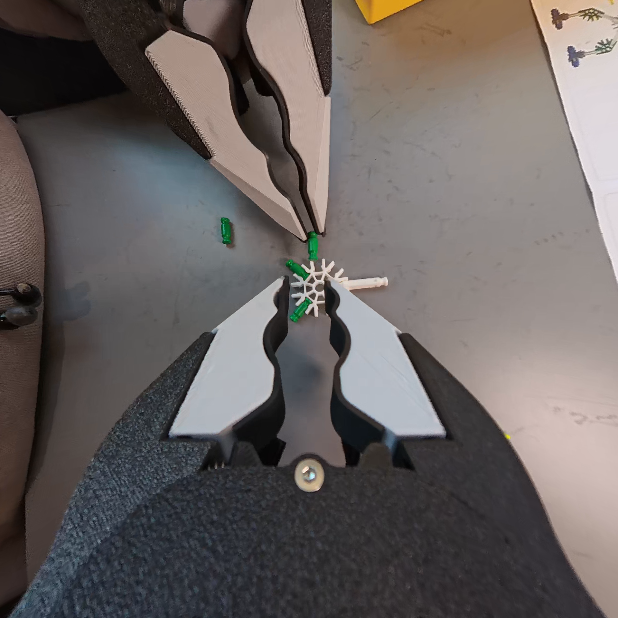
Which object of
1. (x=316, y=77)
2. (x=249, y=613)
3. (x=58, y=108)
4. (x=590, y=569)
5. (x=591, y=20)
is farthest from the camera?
(x=58, y=108)

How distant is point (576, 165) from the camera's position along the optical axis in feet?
0.550

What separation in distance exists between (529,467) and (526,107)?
23.0 centimetres

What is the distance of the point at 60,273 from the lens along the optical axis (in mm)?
191

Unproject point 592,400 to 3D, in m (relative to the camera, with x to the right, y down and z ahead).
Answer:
(0.165, 0.053, 0.150)

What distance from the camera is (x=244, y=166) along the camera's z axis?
0.126m

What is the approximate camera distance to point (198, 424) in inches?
2.56

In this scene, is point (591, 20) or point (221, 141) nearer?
point (221, 141)

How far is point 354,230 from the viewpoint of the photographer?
176 mm

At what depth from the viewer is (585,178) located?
0.545ft

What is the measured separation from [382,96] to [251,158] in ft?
0.425

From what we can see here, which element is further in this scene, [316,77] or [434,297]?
[434,297]

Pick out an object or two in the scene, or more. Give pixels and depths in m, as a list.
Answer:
- small green plastic rod (312, 246): 0.159 m
- white rod (368, 282): 0.167 m

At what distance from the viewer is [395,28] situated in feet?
0.629

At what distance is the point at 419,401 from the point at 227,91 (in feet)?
0.460

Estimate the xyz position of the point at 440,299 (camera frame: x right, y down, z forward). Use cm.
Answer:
(8.4, -0.6, 16.6)

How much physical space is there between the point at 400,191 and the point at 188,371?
0.171m

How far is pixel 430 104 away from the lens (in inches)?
7.17
